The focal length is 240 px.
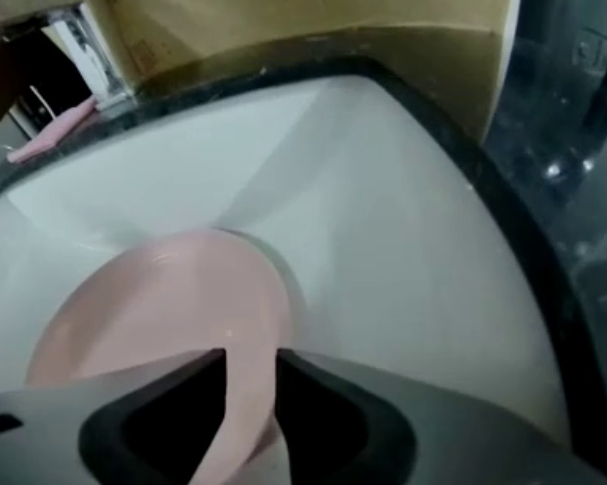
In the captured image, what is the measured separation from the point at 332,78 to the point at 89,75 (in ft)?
0.72

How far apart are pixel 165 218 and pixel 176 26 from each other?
0.20m

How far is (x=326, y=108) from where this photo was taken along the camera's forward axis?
0.15m

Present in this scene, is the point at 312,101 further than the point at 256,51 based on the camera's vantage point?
No

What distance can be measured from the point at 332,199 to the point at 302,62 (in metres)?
0.10

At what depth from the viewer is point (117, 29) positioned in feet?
0.46

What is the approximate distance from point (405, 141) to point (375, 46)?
10.2 centimetres

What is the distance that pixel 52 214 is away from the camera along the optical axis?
188 mm

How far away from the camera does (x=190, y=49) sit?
18.5 centimetres

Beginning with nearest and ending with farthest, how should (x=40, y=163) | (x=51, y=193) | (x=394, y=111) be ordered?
(x=394, y=111) < (x=40, y=163) < (x=51, y=193)

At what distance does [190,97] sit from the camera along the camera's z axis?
0.462 feet

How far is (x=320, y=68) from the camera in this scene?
139mm

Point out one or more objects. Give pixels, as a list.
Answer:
- plate [160, 335]

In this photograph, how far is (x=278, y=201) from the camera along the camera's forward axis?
21.2 cm

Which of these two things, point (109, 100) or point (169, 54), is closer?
point (109, 100)

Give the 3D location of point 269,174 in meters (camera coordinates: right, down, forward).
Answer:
(-0.028, -0.058, 0.197)

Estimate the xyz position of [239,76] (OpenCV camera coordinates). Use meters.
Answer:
(-0.039, -0.114, 0.138)

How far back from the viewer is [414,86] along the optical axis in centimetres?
10.6
